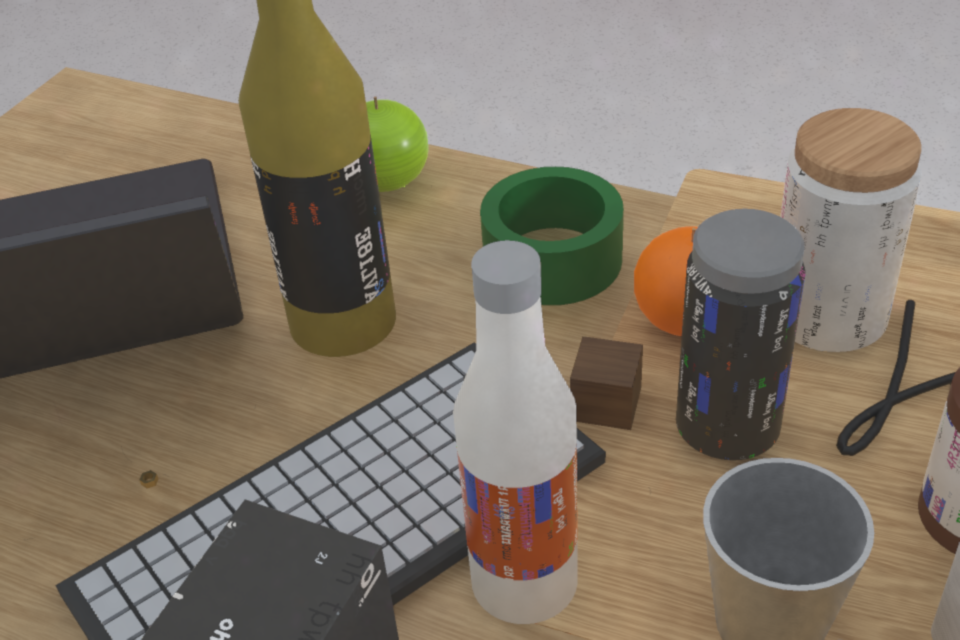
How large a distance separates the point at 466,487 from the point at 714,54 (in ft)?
6.084

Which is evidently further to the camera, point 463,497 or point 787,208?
point 787,208

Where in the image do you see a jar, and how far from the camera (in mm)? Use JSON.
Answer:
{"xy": [738, 332], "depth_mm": 657}

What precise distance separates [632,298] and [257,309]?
26.9cm

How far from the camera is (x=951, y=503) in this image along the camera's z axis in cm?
65.6

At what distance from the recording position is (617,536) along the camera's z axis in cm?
69.7

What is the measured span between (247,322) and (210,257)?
0.126 metres

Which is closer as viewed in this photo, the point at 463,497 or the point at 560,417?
the point at 560,417

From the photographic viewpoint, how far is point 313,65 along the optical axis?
2.274 feet

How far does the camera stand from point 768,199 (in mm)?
925

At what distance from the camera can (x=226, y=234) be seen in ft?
3.015

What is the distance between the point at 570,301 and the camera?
85.0 cm

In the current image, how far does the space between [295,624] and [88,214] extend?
0.561m

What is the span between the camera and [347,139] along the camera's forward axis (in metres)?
0.721

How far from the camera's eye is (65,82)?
1.125 meters

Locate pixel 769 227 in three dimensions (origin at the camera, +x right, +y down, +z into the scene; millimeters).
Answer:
(159, -51, 660)

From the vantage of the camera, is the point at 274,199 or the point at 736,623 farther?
the point at 274,199

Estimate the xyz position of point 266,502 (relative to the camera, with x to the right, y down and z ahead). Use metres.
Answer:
(-0.127, 0.108, 0.714)
